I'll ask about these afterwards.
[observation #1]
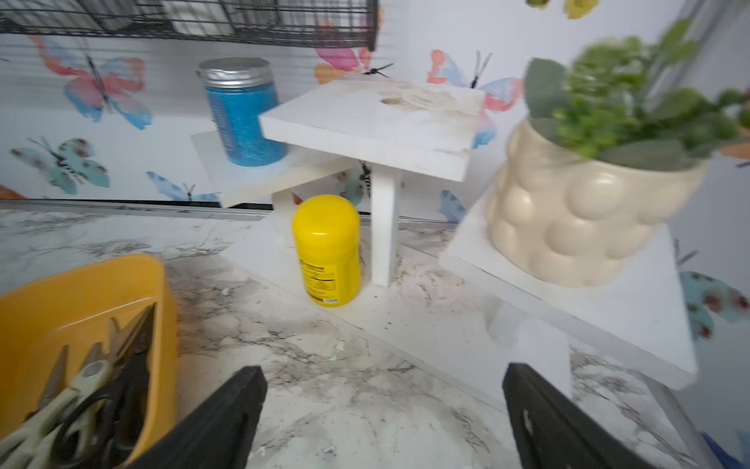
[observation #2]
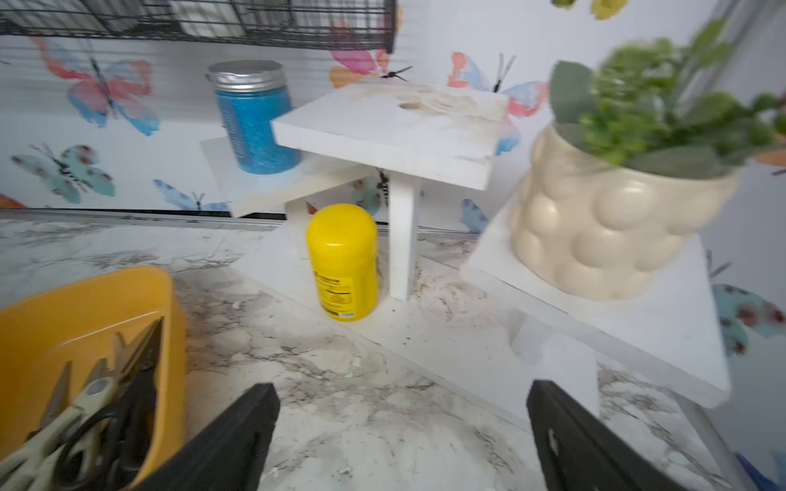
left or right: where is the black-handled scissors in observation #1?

left

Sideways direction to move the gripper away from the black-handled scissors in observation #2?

right

